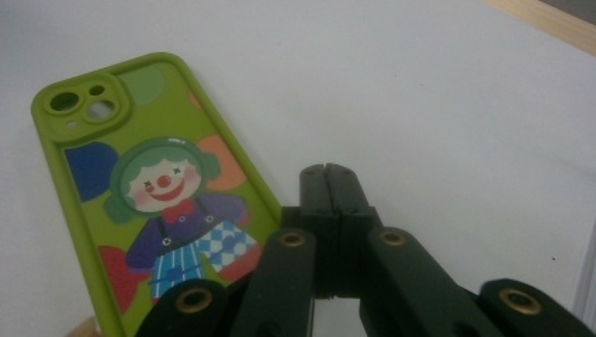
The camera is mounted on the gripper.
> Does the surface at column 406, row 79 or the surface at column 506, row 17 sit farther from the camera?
The surface at column 506, row 17
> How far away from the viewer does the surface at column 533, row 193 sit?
Approx. 16 cm
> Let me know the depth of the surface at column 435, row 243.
Approx. 14 cm
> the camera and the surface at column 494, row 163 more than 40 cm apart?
No
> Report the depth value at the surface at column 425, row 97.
Approx. 19 cm
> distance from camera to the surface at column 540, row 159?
Approx. 17 cm
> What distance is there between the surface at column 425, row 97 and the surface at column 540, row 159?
Approx. 7 cm
